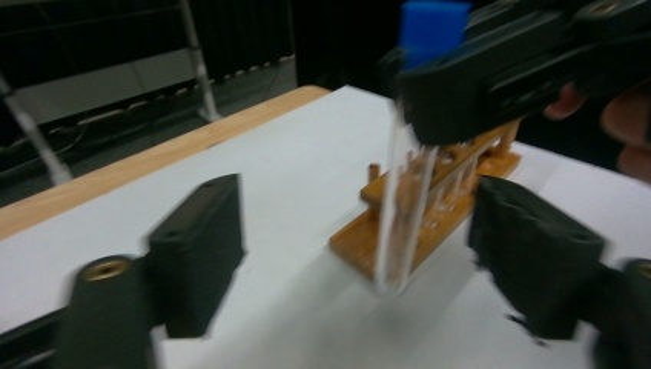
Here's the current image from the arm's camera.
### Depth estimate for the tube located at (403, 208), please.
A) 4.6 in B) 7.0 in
A) 4.6 in

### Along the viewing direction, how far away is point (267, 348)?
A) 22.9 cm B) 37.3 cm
A) 22.9 cm

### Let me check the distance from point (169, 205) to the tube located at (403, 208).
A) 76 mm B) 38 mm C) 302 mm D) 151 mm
C) 302 mm

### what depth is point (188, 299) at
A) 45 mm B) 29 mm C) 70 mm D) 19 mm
C) 70 mm

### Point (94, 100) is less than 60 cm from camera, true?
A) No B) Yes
A) No

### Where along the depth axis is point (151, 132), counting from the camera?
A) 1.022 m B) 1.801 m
B) 1.801 m

